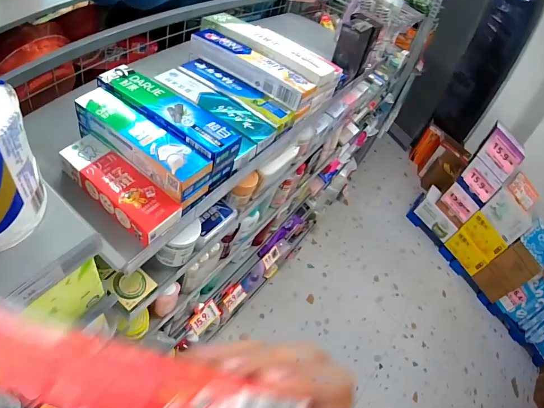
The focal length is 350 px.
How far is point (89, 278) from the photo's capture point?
280mm

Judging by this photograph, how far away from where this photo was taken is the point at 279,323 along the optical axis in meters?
1.592

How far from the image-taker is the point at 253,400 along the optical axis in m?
0.134

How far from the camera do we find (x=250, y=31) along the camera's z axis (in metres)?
0.531

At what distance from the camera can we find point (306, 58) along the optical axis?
1.701ft

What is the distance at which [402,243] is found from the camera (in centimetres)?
218.0

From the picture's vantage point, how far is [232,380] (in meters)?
0.135

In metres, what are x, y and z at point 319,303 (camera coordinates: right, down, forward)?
(0.265, 0.503, 1.739)

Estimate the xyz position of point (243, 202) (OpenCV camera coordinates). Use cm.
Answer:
(-4.7, -0.2, 56.5)

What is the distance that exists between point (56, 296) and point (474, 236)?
2323mm

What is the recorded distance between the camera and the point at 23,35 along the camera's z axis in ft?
1.400

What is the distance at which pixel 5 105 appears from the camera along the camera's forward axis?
0.577ft

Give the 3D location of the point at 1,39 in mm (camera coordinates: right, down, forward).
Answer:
(-407, -299, 390)
